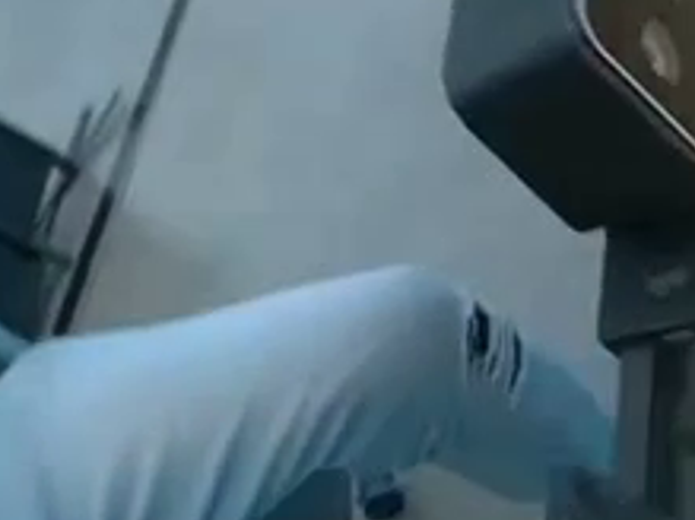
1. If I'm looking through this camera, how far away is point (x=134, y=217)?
2247 mm, roughly.
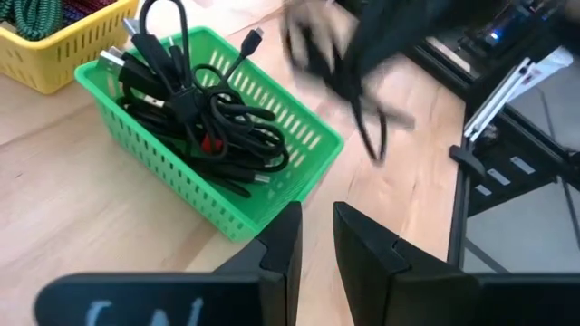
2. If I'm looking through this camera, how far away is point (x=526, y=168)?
569 mm, roughly.
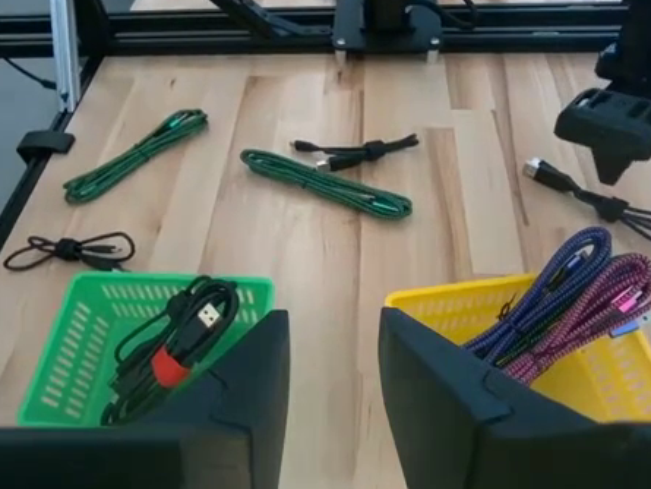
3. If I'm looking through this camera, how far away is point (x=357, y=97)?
531 mm, roughly.
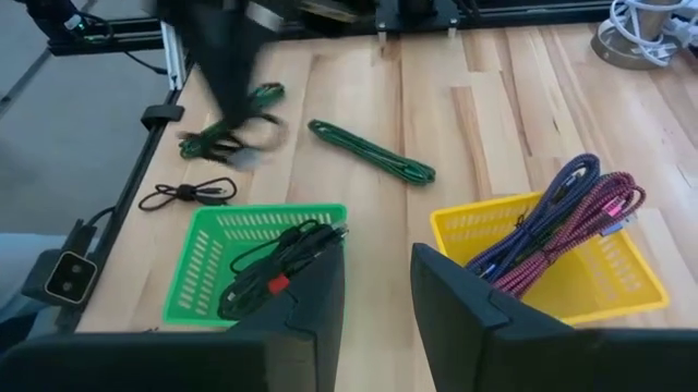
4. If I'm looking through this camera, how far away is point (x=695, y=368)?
35 mm, roughly.
